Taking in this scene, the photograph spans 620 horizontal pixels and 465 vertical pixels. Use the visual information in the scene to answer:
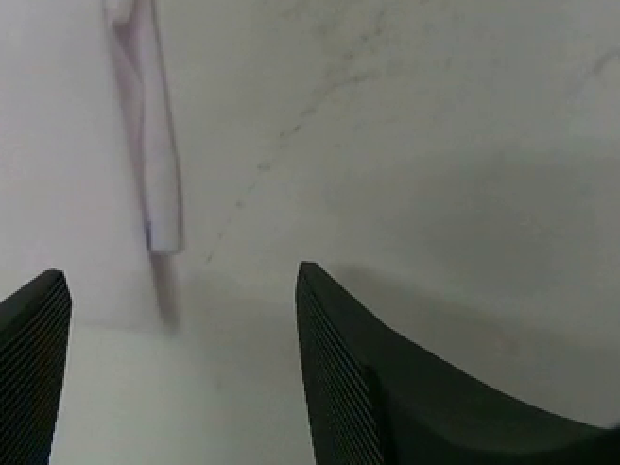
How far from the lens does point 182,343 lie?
0.632 feet

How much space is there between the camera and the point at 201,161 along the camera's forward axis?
0.585 ft

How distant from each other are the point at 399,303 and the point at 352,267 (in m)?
0.01

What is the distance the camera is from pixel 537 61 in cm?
13.9

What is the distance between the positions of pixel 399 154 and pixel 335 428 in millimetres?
63

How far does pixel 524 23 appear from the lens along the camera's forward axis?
13.8cm

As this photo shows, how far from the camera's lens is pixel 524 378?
152 millimetres

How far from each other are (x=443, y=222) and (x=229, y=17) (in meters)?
0.07

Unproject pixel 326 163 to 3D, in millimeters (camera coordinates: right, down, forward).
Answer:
(3, -15, 163)

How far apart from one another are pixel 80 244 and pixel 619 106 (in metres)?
0.14

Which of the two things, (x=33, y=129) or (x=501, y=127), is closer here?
(x=501, y=127)

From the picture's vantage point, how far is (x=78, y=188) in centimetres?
20.0

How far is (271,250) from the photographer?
174mm

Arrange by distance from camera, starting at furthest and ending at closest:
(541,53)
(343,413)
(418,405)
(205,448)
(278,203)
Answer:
1. (205,448)
2. (278,203)
3. (541,53)
4. (343,413)
5. (418,405)

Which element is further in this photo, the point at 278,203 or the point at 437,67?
the point at 278,203

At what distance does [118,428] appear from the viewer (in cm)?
21.1

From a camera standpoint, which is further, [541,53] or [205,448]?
[205,448]

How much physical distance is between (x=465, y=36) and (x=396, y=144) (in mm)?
25

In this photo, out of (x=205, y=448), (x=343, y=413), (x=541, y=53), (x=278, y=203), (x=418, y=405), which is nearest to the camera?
(x=418, y=405)

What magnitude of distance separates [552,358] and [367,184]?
0.159ft

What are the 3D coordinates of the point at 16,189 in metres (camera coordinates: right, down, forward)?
(-0.088, -0.013, 0.213)

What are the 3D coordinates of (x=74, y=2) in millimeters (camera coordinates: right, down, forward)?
(-62, -61, 188)

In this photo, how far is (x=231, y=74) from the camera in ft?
0.56
